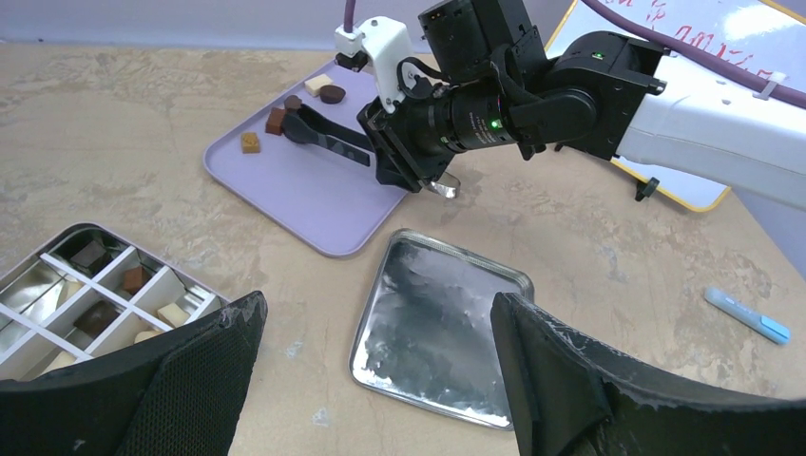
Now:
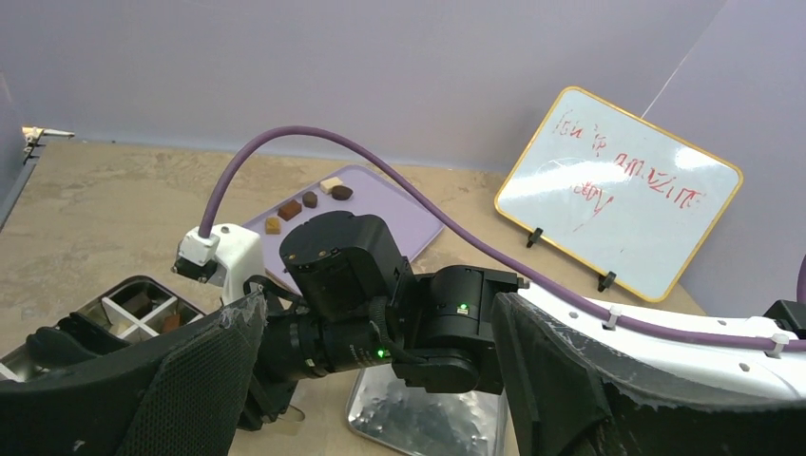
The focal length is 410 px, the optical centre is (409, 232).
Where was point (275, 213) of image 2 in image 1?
[252, 126]
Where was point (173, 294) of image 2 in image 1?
[130, 245]
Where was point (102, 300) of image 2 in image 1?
[40, 257]
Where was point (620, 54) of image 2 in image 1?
out of view
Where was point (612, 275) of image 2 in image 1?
[655, 181]
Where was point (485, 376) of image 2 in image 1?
moved
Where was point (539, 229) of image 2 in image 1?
hidden
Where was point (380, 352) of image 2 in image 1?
moved
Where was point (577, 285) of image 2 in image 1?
[612, 194]
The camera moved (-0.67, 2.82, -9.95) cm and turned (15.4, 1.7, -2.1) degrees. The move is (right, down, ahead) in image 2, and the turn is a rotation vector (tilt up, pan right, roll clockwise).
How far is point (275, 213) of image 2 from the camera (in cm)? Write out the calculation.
Match in image 1: (252, 126)
Lens distortion: small
With the camera's turn undone = (252, 126) rotated by (-15.4, -1.7, 2.1) degrees = (245, 232)
Shift in x = 245 - 275 = -30 px
Pixels from centre = 245 - 409 = -164 px
Depth = (focal length * move right - pixels from centre * move ahead) / shift = (410 * (-0.67) - (-164) * (-9.95)) / (-30) = (-274.7 - 1631.8) / (-30) = -1906.5 / (-30) = 63.5 cm
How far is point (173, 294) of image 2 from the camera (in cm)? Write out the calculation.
Match in image 1: (130, 245)
Lens distortion: small
With the camera's turn undone = (130, 245) rotated by (-15.4, -1.7, 2.1) degrees = (97, 349)
Shift in x = 97 - 173 = -76 px
Pixels from centre = 97 - 409 = -312 px
Depth = (focal length * move right - pixels from centre * move ahead) / shift = (410 * (-0.67) - (-312) * (-9.95)) / (-76) = (-274.7 - 3104.4) / (-76) = -3379.1 / (-76) = 44.5 cm
